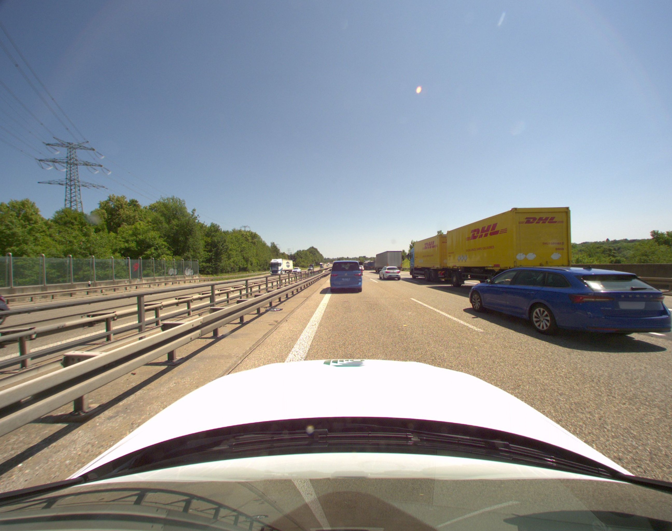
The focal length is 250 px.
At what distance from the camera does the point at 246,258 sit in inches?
3050

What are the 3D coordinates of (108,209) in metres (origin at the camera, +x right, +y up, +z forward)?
(-38.30, 8.95, 41.48)

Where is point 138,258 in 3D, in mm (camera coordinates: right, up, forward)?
(-27375, 792, 34104)

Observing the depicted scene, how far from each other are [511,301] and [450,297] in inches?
212

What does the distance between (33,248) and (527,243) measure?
43048 mm

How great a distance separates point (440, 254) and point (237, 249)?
6407cm

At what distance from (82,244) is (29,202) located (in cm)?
2632

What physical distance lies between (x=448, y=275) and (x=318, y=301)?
13.5 m

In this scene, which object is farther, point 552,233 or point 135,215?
point 135,215

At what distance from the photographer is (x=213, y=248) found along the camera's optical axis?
55.5m

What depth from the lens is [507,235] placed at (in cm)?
1173

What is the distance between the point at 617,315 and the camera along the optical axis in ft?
13.9

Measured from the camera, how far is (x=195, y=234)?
42.6 m

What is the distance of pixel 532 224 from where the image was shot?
1116 cm

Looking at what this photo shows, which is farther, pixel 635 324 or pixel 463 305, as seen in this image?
pixel 463 305

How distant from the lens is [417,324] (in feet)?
21.0

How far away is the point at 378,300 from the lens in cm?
1097

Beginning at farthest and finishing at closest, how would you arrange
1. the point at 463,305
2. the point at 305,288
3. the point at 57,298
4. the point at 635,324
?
the point at 305,288
the point at 57,298
the point at 463,305
the point at 635,324

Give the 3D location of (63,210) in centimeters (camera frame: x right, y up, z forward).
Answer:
(-4928, 931, 4469)

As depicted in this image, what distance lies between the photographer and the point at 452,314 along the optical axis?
7.68 m

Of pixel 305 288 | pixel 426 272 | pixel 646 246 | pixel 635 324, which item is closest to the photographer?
pixel 635 324

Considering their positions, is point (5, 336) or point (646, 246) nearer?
point (5, 336)

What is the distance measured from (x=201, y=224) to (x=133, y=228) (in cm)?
1326
